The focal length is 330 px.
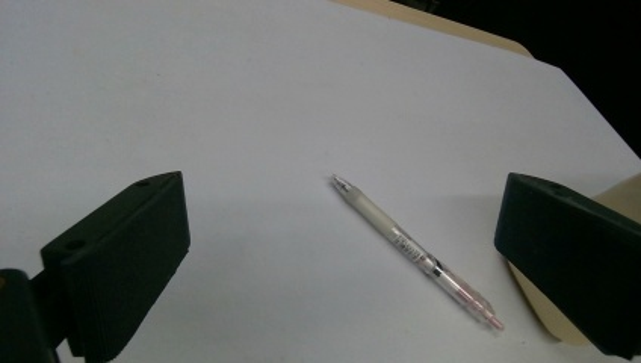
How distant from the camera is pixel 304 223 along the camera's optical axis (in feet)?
0.681

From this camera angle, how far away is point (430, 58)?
40.4 centimetres

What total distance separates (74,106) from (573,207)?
236 mm

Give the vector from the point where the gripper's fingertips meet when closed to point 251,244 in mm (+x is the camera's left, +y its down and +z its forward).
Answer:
(49, 28, 73)

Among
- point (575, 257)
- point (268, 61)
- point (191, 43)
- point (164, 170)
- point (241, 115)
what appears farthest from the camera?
point (268, 61)

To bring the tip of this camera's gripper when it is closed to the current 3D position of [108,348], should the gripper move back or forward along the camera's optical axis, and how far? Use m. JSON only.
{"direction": "back", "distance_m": 0.054}

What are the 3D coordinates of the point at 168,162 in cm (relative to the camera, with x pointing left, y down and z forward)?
(9.0, -1.1, 19.3)

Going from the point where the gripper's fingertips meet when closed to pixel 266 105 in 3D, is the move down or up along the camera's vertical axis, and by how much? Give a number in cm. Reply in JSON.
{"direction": "up", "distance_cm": 6.6}

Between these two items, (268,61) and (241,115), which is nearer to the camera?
(241,115)

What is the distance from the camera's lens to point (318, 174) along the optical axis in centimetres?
23.3

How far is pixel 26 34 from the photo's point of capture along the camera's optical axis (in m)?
0.203

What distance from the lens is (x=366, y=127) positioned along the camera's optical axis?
282mm

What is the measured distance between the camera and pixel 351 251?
0.688 feet

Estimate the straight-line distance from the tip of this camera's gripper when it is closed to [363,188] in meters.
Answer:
0.132

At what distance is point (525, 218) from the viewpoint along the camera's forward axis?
0.085m

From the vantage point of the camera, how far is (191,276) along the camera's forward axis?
16.5 centimetres

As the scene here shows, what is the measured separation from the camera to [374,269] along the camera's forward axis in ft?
0.685

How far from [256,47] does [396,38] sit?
19.6 cm

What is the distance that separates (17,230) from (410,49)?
395 millimetres

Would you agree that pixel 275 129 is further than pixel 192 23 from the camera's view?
No

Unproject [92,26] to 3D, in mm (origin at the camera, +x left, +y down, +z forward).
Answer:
(159, -108, 227)

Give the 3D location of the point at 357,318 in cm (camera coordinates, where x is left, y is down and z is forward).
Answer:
(-2.1, 7.8, 18.7)

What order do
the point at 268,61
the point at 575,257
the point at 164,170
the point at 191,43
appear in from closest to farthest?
the point at 575,257 < the point at 164,170 < the point at 191,43 < the point at 268,61

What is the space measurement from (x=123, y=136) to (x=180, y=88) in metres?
0.056

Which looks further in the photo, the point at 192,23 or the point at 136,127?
the point at 192,23

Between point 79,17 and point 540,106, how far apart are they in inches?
21.00

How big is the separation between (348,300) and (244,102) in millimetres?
156
